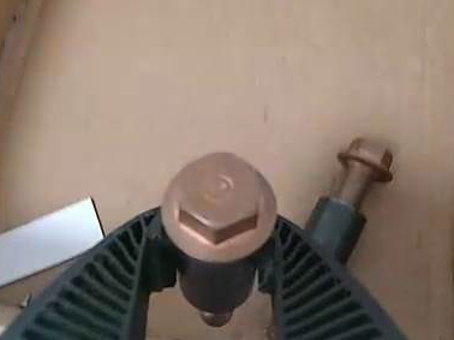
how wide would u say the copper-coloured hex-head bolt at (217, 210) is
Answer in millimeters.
About 22 mm, judging by the image.

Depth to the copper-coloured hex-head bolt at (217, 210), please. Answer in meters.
Approximately 0.107 m.

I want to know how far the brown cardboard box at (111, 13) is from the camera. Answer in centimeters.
That's 23.7 cm.

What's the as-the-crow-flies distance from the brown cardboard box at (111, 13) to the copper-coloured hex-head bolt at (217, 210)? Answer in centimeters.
About 15.6 cm.

